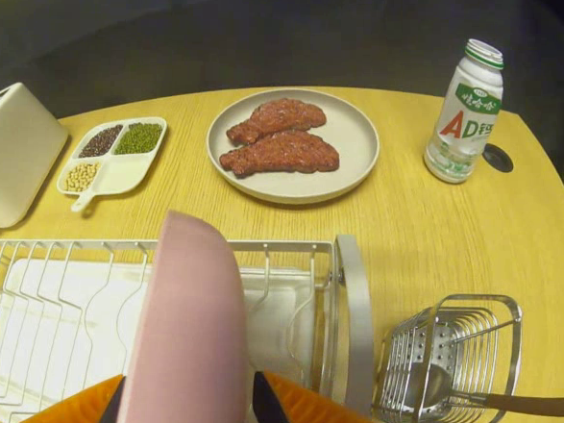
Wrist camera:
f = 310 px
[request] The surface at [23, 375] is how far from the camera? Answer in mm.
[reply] ~201 mm
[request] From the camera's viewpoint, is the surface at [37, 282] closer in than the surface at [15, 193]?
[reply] Yes
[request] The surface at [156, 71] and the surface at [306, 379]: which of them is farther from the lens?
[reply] The surface at [156, 71]
